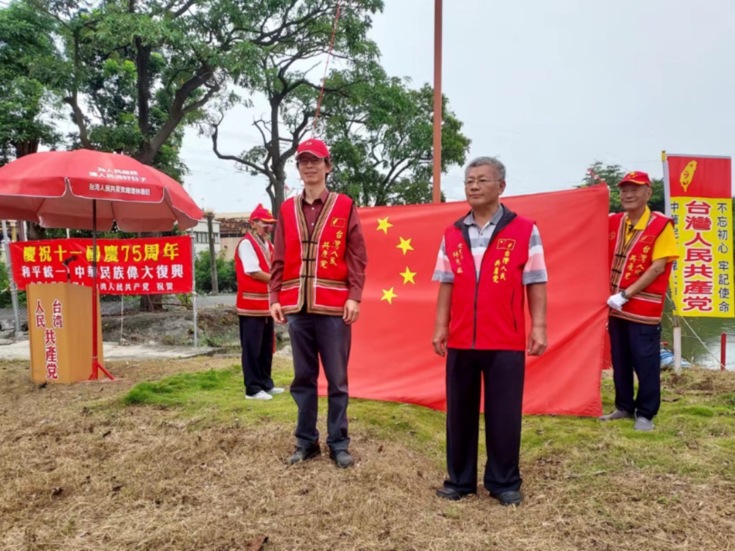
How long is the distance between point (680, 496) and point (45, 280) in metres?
9.10

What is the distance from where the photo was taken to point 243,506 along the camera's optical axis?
249 cm

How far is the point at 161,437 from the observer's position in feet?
11.5

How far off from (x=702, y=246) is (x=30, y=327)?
268 inches

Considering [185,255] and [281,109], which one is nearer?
[185,255]

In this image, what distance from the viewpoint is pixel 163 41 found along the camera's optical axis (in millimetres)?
9867

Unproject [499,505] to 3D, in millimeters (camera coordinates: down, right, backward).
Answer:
(1070, 616, -2567)

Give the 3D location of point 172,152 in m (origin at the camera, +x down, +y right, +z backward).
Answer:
(-3.08, -4.87, -13.66)

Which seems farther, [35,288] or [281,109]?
[281,109]

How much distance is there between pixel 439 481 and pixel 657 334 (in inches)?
72.5

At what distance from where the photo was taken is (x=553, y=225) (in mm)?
4030

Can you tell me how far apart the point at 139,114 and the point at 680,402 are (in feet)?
37.1

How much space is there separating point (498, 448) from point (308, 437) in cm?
104

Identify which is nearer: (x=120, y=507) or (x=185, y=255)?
(x=120, y=507)

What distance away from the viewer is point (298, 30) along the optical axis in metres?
12.3

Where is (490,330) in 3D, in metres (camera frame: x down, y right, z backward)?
(0.25, 0.55, -2.48)

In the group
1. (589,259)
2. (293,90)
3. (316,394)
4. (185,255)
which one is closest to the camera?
(316,394)

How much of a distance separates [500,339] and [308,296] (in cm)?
102

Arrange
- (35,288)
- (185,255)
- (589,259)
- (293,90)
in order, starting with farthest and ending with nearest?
(293,90) → (185,255) → (35,288) → (589,259)

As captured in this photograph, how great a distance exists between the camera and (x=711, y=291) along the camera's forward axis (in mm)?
5648

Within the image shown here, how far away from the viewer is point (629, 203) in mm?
3685

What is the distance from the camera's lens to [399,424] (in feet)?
12.0

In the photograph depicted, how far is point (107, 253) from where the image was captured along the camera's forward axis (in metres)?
8.19
